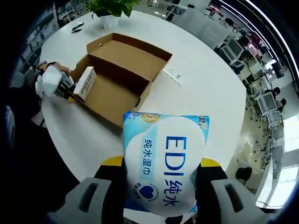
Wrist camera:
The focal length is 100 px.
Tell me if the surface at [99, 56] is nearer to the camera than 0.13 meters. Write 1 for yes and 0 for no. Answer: 0
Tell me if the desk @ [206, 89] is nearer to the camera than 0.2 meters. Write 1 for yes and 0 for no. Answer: 0
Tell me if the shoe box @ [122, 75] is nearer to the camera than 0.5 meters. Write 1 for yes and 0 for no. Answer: 1
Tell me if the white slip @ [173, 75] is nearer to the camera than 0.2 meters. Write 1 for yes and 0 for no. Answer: 0
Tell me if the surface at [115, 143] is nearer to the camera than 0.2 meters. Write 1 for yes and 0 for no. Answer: 0
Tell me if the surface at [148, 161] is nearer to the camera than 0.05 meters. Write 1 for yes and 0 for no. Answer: 0
